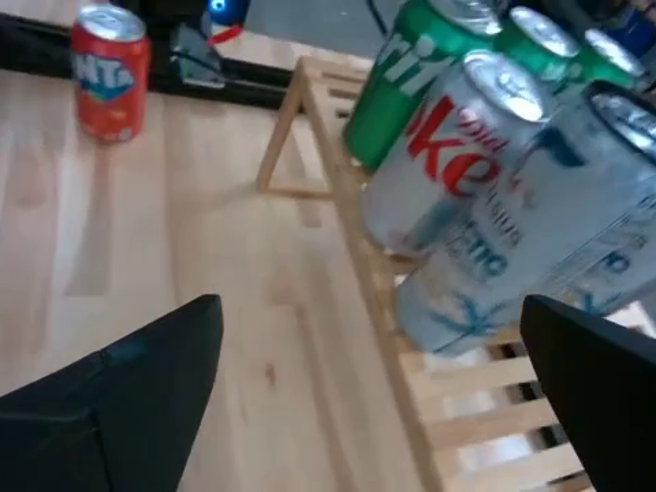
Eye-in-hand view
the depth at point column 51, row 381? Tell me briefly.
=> About 6.6 cm.
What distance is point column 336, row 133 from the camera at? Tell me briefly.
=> Approximately 34.8 cm.
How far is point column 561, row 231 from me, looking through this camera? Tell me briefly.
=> Roughly 16.9 cm.
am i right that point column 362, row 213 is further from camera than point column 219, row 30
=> Nope.
